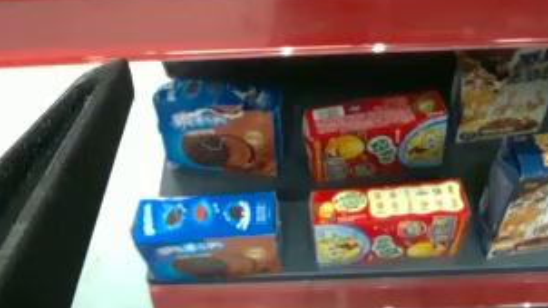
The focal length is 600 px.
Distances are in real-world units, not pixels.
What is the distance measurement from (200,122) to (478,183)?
0.968 feet

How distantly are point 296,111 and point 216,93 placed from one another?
0.279 ft

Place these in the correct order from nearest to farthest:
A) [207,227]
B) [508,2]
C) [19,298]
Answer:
[19,298] → [508,2] → [207,227]

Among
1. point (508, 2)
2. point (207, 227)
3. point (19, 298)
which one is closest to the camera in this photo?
point (19, 298)

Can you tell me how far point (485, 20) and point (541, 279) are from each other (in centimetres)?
39.2

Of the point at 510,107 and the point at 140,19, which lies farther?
the point at 510,107

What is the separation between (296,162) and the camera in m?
0.655

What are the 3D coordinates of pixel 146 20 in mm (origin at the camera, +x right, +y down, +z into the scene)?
(-60, -64, 286)

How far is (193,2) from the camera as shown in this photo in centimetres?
27.9

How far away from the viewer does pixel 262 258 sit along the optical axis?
22.45 inches

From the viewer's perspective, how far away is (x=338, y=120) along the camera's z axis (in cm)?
58.4

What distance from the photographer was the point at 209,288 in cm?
60.3

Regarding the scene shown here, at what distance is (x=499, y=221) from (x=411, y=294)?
121 millimetres

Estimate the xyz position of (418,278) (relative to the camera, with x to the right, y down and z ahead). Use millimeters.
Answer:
(144, 122, 588)

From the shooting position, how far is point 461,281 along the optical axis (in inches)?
23.14

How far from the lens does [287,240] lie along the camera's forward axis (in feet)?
1.996

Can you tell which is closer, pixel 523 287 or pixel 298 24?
pixel 298 24

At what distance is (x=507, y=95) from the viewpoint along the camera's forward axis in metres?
0.596

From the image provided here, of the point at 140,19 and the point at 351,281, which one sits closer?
the point at 140,19

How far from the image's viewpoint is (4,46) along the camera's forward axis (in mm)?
299

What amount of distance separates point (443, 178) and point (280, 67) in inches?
8.20

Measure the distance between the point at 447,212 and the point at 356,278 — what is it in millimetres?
115

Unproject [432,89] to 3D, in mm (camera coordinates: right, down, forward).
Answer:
(169, -68, 615)
